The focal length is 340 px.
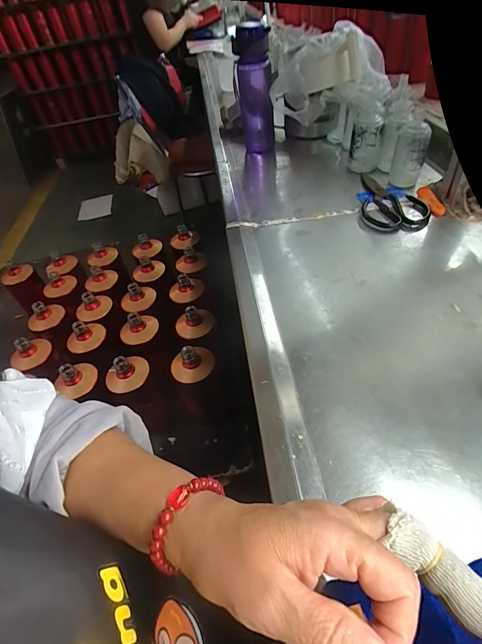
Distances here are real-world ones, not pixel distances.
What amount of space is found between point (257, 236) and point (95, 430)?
0.402m

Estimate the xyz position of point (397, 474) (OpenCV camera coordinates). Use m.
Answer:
(0.133, 0.129, 0.292)

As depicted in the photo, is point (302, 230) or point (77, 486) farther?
point (302, 230)

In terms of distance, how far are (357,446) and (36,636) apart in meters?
0.259

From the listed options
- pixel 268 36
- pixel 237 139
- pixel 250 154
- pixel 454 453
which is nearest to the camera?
pixel 454 453

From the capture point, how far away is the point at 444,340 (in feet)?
2.324

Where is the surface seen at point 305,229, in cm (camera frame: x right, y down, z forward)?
(10.7, -15.5, 57.6)

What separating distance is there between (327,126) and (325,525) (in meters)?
0.892

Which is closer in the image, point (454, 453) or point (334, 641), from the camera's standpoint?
point (334, 641)

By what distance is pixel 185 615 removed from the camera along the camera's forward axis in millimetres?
257

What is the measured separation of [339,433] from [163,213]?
76.58 inches

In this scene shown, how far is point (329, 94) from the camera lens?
720 millimetres

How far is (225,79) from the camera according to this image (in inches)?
48.77

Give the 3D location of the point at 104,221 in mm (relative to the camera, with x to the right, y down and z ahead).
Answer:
(-875, -639, 2201)

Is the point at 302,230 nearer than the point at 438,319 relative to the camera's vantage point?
Yes

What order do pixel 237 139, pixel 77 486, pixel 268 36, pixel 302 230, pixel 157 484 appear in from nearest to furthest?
pixel 157 484, pixel 77 486, pixel 302 230, pixel 268 36, pixel 237 139

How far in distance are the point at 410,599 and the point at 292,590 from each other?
0.051 meters

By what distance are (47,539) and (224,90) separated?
4.661 feet

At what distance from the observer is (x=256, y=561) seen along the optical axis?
15.7 centimetres

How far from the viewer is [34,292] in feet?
3.005

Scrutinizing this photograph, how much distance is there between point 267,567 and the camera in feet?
0.508

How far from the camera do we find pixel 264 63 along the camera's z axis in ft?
2.346

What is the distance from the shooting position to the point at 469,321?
2.230 feet
